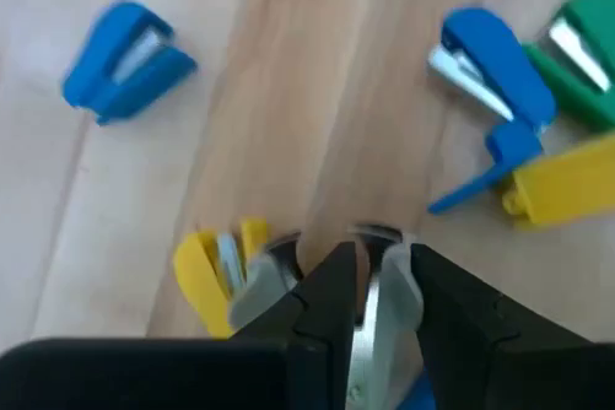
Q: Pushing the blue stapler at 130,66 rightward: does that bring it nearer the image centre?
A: yes
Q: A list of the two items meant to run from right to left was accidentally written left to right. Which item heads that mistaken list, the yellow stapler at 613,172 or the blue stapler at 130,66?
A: the blue stapler
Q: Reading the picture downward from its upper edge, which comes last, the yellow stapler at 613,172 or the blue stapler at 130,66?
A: the yellow stapler
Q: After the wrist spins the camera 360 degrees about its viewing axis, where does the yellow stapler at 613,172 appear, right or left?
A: right
